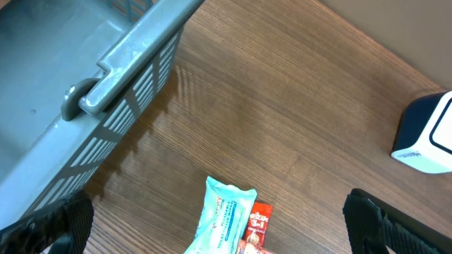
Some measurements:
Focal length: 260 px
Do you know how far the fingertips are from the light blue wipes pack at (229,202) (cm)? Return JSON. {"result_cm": 29.1}
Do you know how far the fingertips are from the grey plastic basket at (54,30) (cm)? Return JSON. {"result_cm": 39.1}
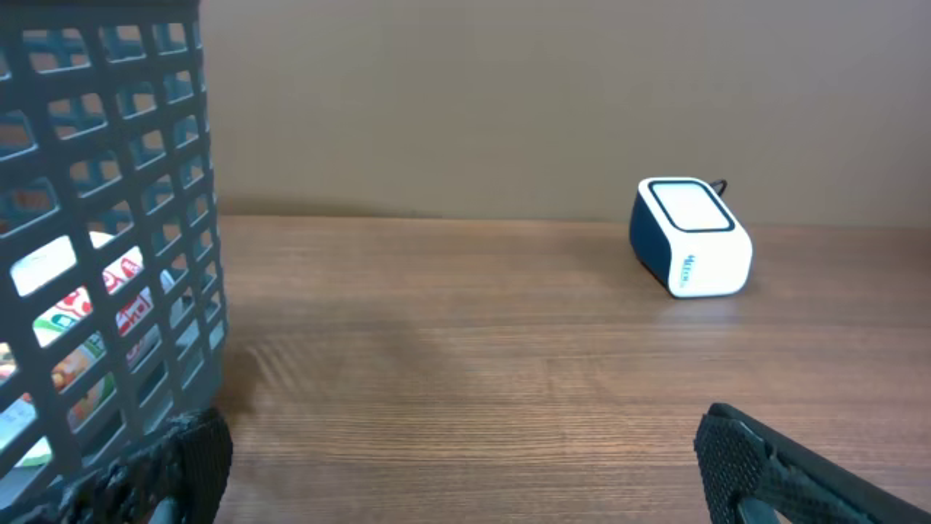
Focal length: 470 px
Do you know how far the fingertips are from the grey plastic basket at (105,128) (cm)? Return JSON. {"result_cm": 19.0}
